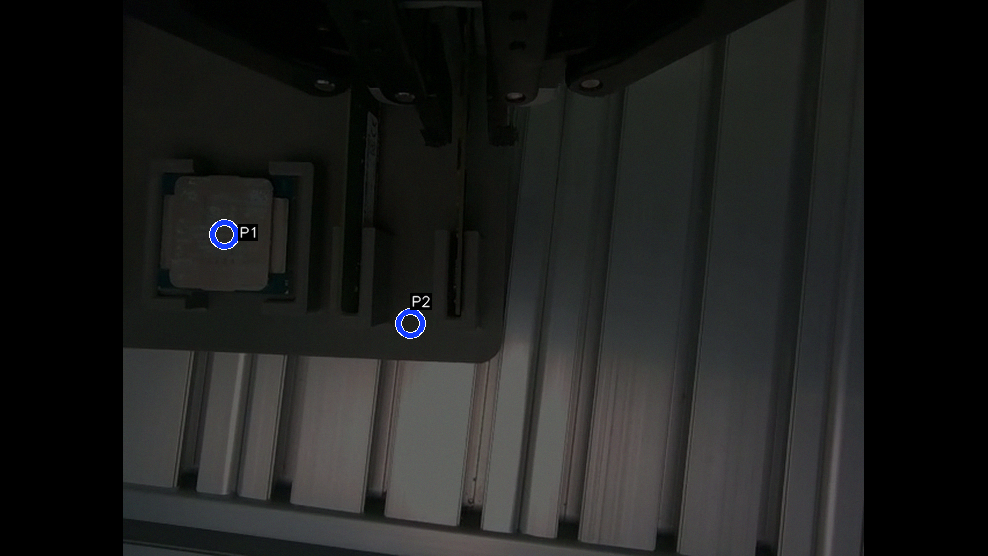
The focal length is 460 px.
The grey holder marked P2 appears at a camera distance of 18 cm.
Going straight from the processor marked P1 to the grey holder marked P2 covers 8 cm.
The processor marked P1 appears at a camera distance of 17 cm.
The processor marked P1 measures 5 cm across.
